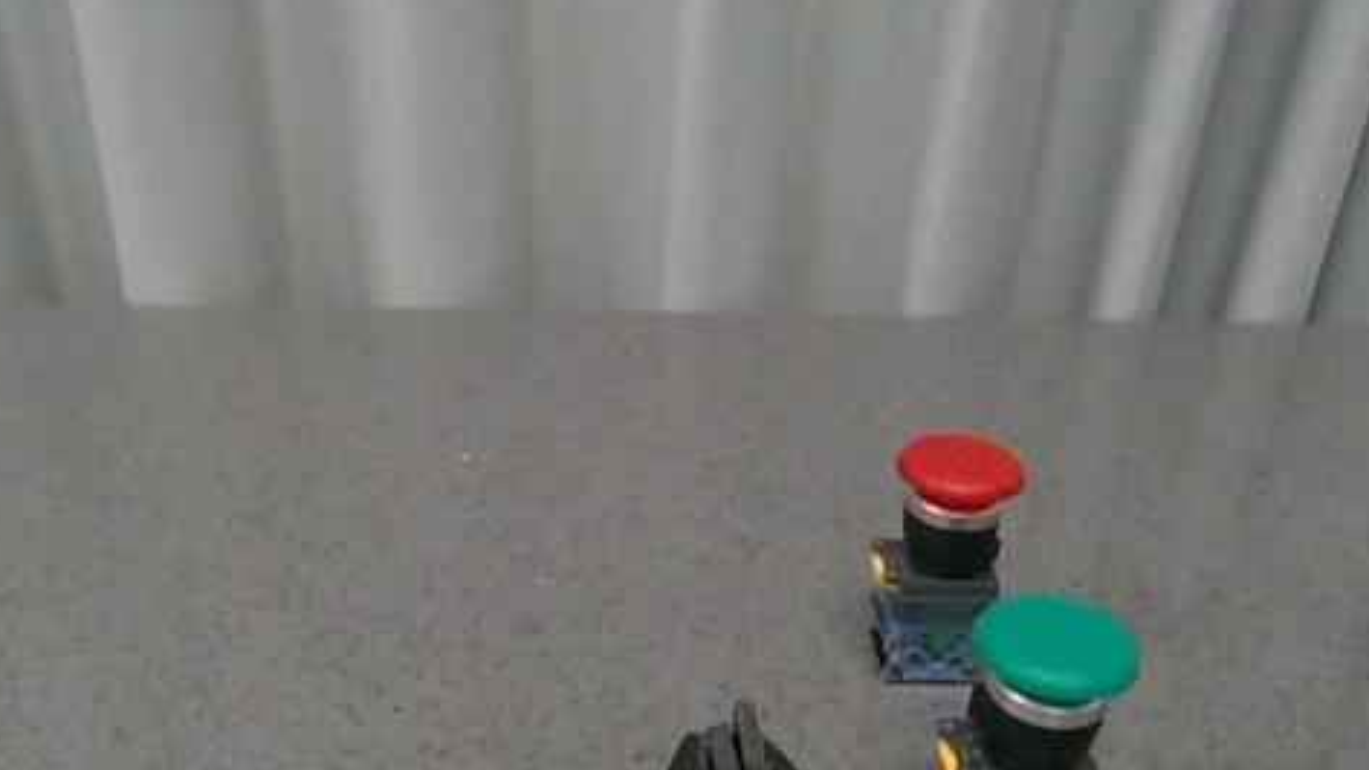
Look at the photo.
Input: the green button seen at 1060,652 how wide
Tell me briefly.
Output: 37 mm or so.
